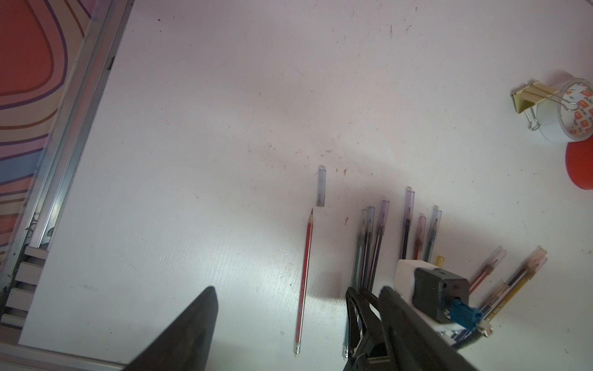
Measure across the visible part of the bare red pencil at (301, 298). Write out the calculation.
True size ~ 18.7 cm
Endpoints: (296, 354), (311, 209)
Apparent size = sqrt((311 - 296)**2 + (354 - 209)**2) = 146 px
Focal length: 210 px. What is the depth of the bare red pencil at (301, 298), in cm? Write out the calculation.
Distance from the camera = focal length * true size / apparent size = 210 * 18.7 / 146 = 26.9 cm
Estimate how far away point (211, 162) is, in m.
0.259
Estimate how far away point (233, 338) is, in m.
0.269
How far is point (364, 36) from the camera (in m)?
0.289
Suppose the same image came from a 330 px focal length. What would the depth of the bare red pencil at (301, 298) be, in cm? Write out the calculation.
Distance from the camera = focal length * true size / apparent size = 330 * 18.7 / 146 = 42.3 cm
